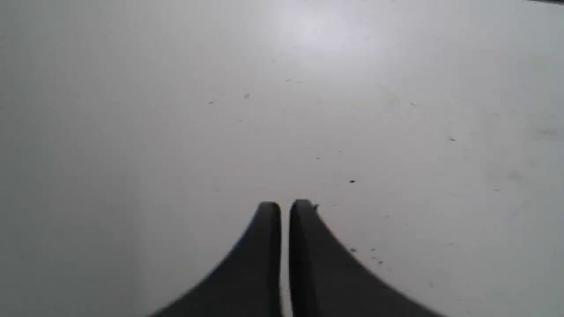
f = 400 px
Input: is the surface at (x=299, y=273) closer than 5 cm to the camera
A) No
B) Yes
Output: A) No
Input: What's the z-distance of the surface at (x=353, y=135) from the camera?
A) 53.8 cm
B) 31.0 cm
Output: B) 31.0 cm
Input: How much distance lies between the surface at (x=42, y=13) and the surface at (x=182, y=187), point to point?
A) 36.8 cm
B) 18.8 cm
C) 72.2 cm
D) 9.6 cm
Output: B) 18.8 cm
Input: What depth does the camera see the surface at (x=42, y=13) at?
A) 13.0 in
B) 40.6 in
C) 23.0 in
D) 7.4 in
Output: A) 13.0 in
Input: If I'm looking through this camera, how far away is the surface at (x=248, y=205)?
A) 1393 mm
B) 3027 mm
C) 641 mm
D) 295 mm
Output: D) 295 mm
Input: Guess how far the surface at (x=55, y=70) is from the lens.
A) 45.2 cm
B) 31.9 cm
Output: B) 31.9 cm
